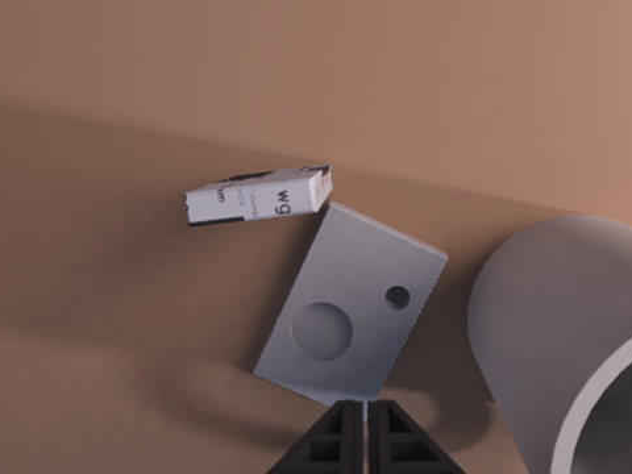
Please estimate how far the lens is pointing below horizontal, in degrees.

77

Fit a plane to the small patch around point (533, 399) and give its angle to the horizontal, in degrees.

90

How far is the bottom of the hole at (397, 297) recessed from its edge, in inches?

0.3

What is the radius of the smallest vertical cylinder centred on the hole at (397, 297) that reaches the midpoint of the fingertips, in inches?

0.6

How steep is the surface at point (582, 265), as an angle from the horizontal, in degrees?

90

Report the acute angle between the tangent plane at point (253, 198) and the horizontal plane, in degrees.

0

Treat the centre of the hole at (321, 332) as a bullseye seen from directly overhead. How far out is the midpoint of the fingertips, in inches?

0.6

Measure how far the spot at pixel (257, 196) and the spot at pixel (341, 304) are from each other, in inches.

2.7

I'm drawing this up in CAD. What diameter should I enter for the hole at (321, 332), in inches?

0.9

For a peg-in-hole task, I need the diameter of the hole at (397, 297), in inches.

0.4

